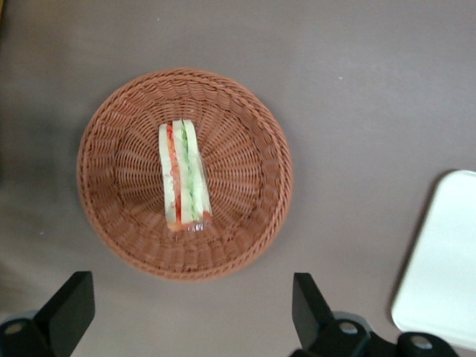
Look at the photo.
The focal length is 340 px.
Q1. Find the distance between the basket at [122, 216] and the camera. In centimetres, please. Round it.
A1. approx. 51 centimetres

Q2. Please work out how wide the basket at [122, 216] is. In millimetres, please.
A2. approx. 293 millimetres

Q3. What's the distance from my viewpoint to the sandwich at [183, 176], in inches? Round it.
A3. approx. 17 inches

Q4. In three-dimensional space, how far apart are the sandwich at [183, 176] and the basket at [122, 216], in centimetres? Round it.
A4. approx. 14 centimetres

